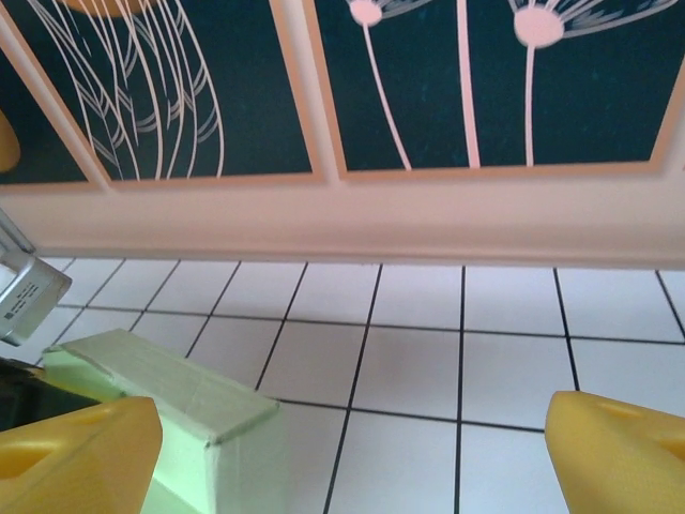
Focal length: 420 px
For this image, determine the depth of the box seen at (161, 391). About 20.1 cm
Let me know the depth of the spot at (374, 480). About 34.5 cm
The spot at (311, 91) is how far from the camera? About 44.2 cm
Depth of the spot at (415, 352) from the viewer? About 42.9 cm
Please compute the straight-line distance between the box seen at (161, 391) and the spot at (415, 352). About 28.1 cm
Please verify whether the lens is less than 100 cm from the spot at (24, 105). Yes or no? Yes
